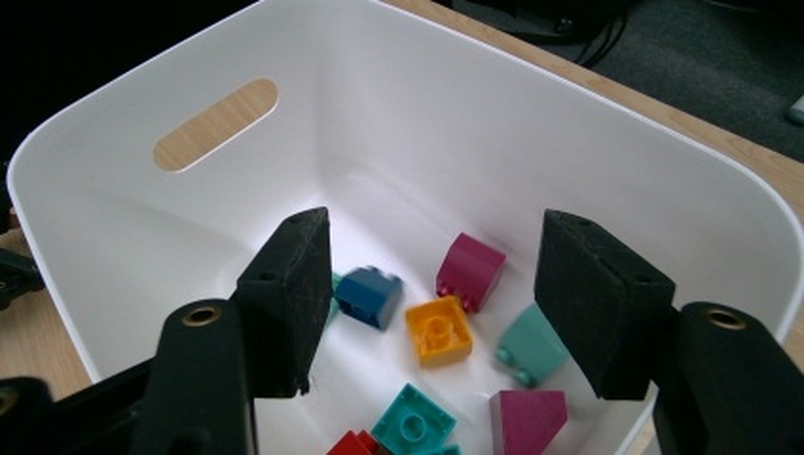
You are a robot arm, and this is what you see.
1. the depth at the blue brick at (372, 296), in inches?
approximately 9.8 in
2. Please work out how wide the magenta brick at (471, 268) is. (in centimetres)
approximately 3.4 cm
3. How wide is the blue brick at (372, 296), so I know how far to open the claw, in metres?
approximately 0.039 m
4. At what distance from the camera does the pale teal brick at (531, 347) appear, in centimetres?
approximately 23.2 cm
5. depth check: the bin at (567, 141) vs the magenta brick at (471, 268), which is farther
the magenta brick
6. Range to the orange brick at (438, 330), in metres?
approximately 0.242 m
